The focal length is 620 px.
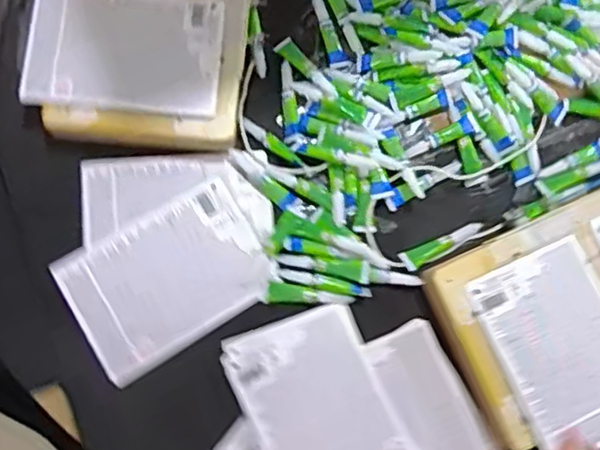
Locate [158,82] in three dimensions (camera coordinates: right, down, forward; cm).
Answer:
(-12.5, -12.5, 54.2)

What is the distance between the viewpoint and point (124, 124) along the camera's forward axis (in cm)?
54.6

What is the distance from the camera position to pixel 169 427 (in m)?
0.549

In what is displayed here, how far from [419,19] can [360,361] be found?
0.331 m

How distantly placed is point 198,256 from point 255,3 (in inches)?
9.77

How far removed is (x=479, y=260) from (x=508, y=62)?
205 millimetres

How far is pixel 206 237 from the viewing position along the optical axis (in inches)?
22.34

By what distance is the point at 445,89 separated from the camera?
60.3 cm

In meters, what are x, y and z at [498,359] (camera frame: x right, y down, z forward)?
(0.171, 0.116, 0.551)

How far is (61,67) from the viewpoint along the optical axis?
53.9 centimetres

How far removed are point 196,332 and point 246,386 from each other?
64 millimetres

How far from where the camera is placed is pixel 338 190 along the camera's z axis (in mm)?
578

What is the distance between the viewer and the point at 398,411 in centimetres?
55.4

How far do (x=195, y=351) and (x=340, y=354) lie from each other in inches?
5.02

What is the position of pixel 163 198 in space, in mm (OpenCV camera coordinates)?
(-125, -25, 569)

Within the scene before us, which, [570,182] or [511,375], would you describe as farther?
[570,182]

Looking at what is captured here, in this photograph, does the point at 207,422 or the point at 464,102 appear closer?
the point at 207,422

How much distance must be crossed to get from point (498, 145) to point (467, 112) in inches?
1.75

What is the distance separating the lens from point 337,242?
22.54 inches

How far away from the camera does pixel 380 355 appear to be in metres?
0.568

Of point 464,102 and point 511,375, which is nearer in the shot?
point 511,375
